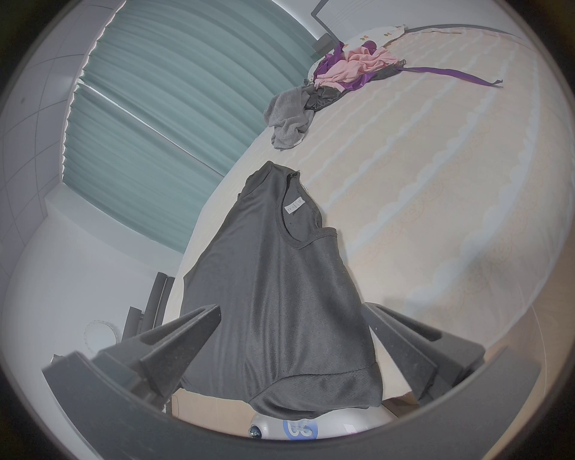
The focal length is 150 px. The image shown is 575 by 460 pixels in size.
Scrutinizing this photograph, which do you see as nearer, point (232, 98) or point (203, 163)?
point (232, 98)

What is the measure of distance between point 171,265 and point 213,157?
184.9cm

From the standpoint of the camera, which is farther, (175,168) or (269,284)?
(175,168)

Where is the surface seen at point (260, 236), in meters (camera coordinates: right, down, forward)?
(-0.048, 0.012, 0.274)

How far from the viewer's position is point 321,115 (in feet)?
1.256

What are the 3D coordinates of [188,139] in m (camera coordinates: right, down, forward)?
(-1.034, -0.949, 1.306)

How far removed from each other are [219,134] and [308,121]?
1365 millimetres

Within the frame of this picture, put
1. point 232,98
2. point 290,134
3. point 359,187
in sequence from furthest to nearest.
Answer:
point 232,98, point 290,134, point 359,187

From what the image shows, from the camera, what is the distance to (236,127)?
133.9 cm

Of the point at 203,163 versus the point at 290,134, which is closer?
the point at 290,134

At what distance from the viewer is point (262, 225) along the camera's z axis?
0.289 metres

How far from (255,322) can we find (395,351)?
0.537ft

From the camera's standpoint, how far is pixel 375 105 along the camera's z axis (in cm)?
22.1

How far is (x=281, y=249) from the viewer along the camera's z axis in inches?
8.45

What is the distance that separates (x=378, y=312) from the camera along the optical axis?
0.239 ft

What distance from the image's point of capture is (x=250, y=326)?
17.9 cm

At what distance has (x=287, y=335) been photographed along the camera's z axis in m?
0.137

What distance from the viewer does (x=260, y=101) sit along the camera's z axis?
1208mm

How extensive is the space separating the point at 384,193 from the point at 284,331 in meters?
0.177

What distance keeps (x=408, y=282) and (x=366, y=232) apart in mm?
62

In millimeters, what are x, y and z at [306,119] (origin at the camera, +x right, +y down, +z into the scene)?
(58, -329, 403)

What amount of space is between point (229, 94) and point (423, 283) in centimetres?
178.1

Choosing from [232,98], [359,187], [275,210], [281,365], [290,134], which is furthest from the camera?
[232,98]
